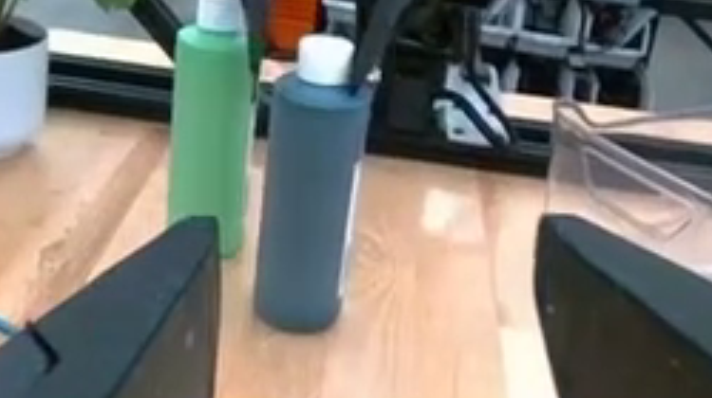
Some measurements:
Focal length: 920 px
Would you mind estimating how wide the grey-blue bottle at (x=317, y=106) is? Reply in plain English. About 0.048 m, judging by the image.
Estimate the true distance between the grey-blue bottle at (x=317, y=106) and the green bottle at (x=215, y=98). Reply in plain English. I get 0.091 m.
checking depth order, the green bottle at (x=215, y=98) or the grey-blue bottle at (x=317, y=106) nearer the camera? Reply in plain English. It looks like the grey-blue bottle is nearer.
